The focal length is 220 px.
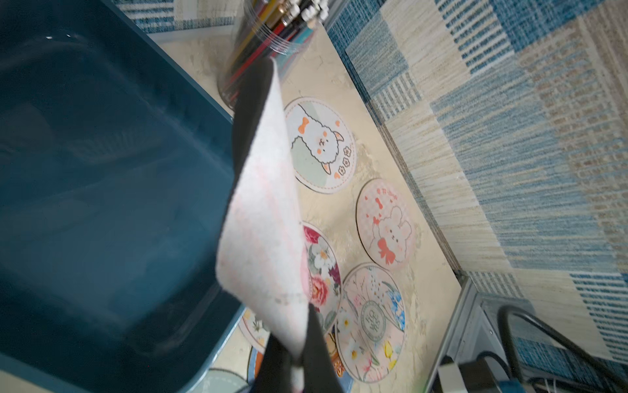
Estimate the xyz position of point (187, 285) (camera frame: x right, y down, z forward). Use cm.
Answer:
(-13.7, 10.0, 25.2)

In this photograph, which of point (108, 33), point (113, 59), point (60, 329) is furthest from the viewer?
point (113, 59)

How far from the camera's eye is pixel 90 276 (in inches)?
8.42

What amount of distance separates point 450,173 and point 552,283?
294mm

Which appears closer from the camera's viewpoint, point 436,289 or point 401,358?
point 401,358

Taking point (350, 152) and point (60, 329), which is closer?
point (60, 329)

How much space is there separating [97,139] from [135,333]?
19.7 centimetres

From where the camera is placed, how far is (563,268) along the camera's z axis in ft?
1.435

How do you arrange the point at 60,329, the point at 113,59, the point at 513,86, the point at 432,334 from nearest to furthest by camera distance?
1. the point at 60,329
2. the point at 113,59
3. the point at 513,86
4. the point at 432,334

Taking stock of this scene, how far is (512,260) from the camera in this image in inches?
19.38

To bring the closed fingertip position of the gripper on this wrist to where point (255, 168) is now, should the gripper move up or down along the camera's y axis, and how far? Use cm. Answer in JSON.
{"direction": "up", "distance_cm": 5.6}

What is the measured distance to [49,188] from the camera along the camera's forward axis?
213mm

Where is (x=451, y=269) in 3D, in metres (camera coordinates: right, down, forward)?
(0.356, 0.179, 0.542)

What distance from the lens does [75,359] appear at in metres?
0.171

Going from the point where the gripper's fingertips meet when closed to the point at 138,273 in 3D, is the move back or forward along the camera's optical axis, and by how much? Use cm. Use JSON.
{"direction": "forward", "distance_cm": 13.7}

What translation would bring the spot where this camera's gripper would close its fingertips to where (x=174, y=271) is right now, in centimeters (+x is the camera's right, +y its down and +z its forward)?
(-15.0, 3.4, 15.4)

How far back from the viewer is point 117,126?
9.99 inches

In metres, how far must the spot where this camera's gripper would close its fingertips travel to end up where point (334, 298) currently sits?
0.285

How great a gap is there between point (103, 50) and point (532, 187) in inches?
27.53

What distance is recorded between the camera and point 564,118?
1.137 feet

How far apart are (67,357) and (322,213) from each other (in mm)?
309

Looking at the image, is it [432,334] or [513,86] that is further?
[432,334]

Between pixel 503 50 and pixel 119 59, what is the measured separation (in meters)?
0.557

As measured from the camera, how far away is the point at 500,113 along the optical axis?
1.289ft

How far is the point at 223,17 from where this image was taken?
36.7 cm

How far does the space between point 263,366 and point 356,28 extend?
23.18 inches

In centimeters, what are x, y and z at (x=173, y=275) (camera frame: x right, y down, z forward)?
(-15.1, 8.8, 24.8)
